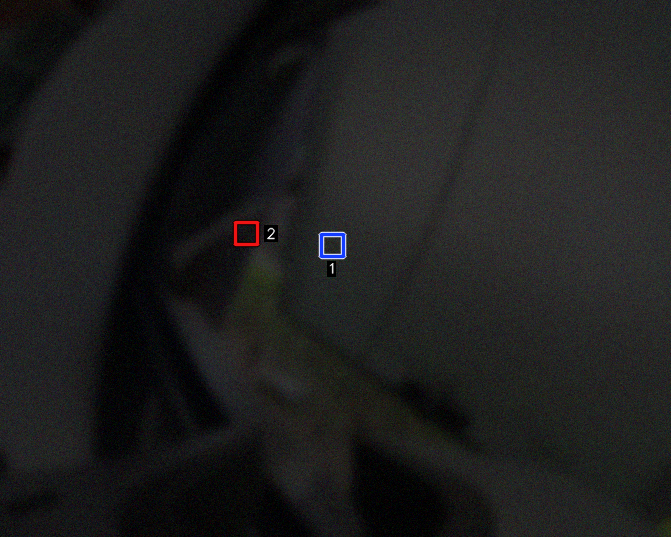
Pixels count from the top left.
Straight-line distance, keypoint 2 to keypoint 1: 20 centimeters.
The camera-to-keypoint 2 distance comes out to 53 centimeters.
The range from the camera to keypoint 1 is 51 centimeters.
